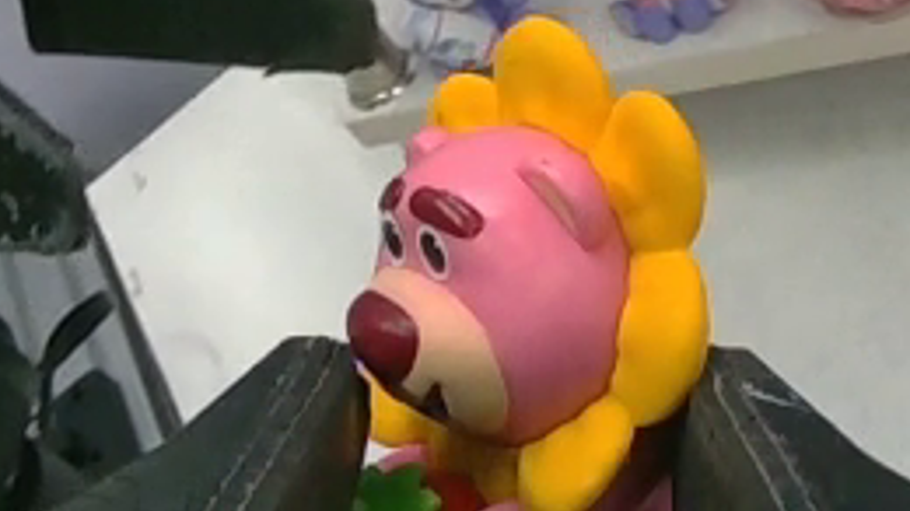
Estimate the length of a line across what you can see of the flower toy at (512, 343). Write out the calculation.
True size: about 3.6 cm
Edges: (347, 339), (704, 349)
Apparent size = sqrt((704 - 347)^2 + (349 - 339)^2) = 357 px
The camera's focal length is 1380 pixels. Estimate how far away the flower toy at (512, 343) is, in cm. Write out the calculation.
Distance = focal length * true size / apparent size = 1380 * 3.6 / 357 = 13.9 cm
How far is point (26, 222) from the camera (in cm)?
17.1
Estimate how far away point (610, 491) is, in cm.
14.3
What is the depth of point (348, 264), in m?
0.57
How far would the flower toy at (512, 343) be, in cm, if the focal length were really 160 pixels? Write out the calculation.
Distance = focal length * true size / apparent size = 160 * 3.6 / 357 = 1.6 cm
